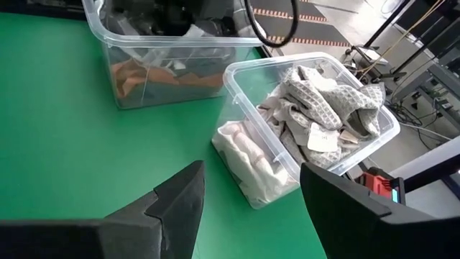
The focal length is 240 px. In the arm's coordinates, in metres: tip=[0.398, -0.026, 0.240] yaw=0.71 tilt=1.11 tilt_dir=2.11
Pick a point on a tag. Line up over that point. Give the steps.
Tag: pixel (323, 140)
Where the gripper would land: below the image
Gap right in the image ≈ 0.106 m
Gap up in the image ≈ 0.088 m
Image right, in the arm's axes = (cos(yaw), sin(yaw)) = (cos(0.71), sin(0.71)) = (0.758, 0.652)
Image up, in the arm's axes = (-sin(yaw), cos(yaw)) = (-0.652, 0.758)
Move = gap right · image right + gap up · image up = 0.106 · (0.758, 0.652) + 0.088 · (-0.652, 0.758) = (0.023, 0.136) m
Goal = tip + move = (0.398, -0.026) + (0.023, 0.136) = (0.421, 0.110) m
Distance to move = √(0.023² + 0.136²) = 0.138 m
Lined up already (within 0.02 m)? 0.138 ≥ 0.02, so no
